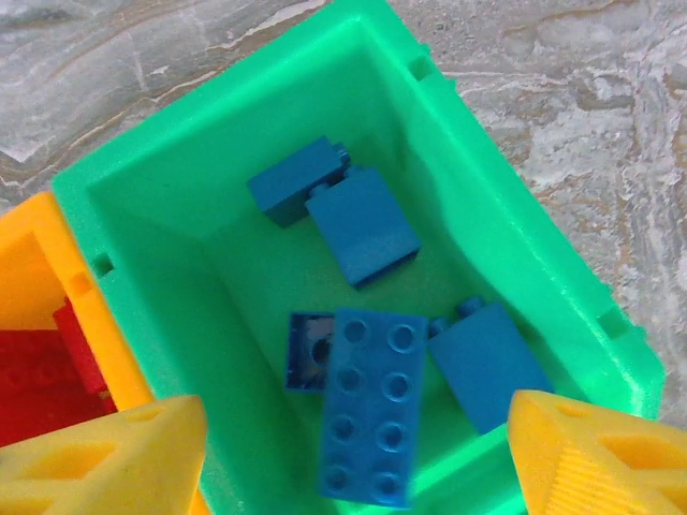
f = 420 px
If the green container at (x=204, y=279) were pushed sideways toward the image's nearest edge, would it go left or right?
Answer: left
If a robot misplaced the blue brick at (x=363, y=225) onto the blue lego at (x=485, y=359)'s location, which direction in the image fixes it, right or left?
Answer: left
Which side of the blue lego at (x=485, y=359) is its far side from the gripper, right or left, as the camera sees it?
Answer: right
